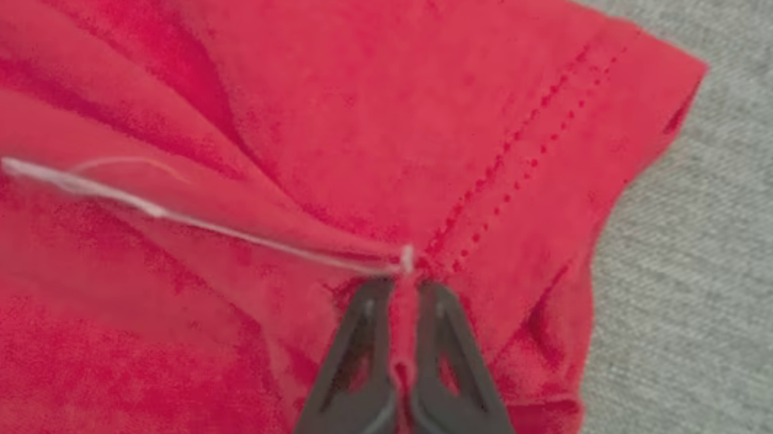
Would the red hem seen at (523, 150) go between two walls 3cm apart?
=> Yes.
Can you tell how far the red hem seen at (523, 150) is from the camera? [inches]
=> About 4.5in.
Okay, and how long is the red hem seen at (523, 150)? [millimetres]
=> About 51mm.
